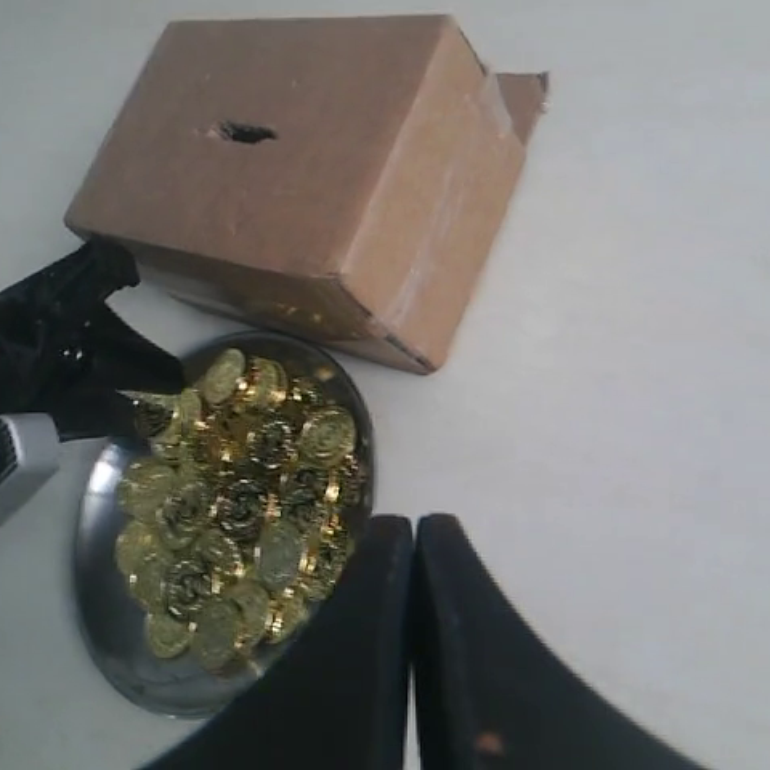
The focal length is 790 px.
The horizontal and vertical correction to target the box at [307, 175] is 43 mm left and 23 mm up.
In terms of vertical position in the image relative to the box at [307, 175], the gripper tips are further down.
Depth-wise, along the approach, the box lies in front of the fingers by 264 mm.
